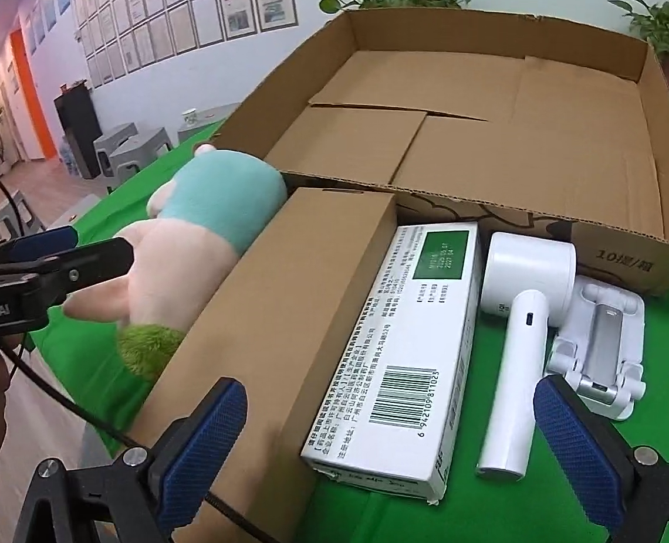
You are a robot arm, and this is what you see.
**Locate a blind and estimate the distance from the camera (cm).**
I can't find the blind in this picture.

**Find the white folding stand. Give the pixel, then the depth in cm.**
column 600, row 338, 18.0 centimetres

